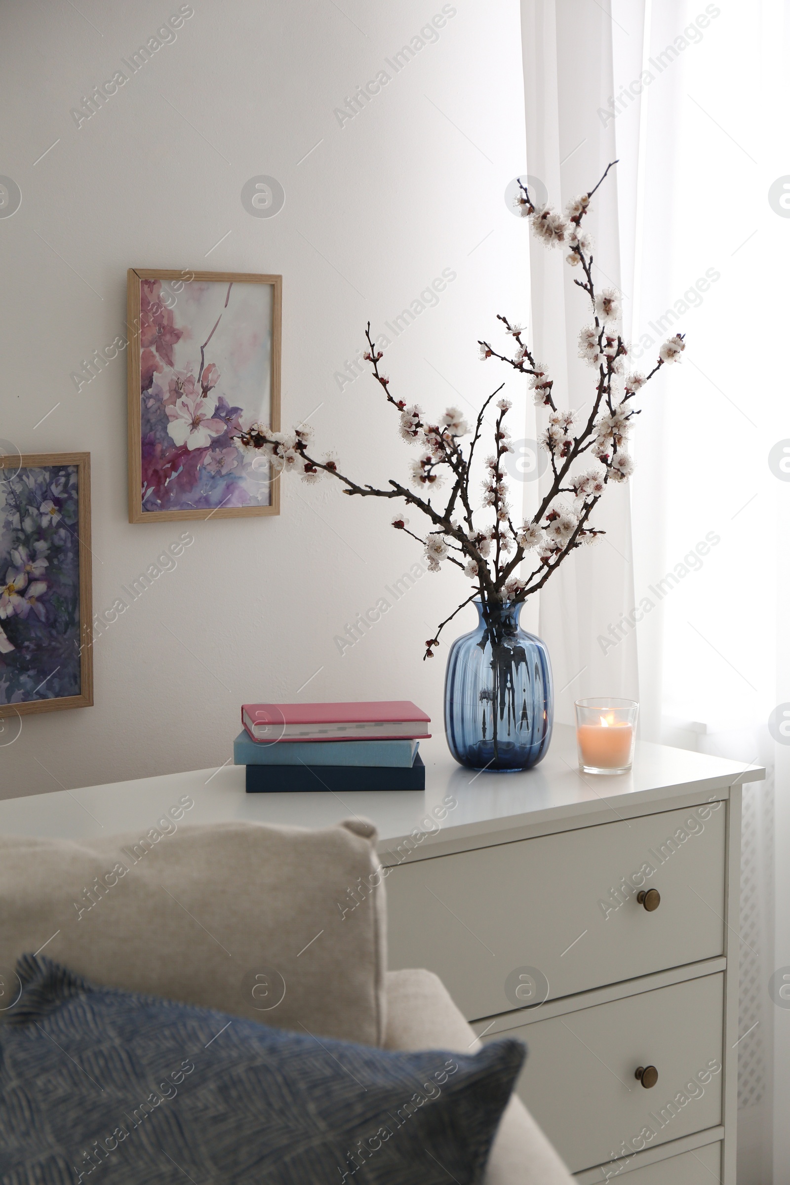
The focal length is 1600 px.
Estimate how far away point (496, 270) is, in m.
2.154
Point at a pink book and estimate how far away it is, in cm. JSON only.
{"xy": [336, 721], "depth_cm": 173.9}
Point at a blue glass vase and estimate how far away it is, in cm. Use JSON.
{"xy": [499, 693], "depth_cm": 180.2}
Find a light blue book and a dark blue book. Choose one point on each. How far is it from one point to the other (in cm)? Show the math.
Light blue book: at (324, 753), depth ~ 174.6 cm
Dark blue book: at (334, 777), depth ~ 174.9 cm
Offset in the image plane ~ 3.0 cm
Depth offset = 174.9 - 174.6 = 0.3 cm
Distance = sqrt(offset in the image plane**2 + depth offset**2) = sqrt(3.0**2 + 0.3**2) = 3.0 cm
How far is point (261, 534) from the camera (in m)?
1.997
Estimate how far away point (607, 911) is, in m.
1.751
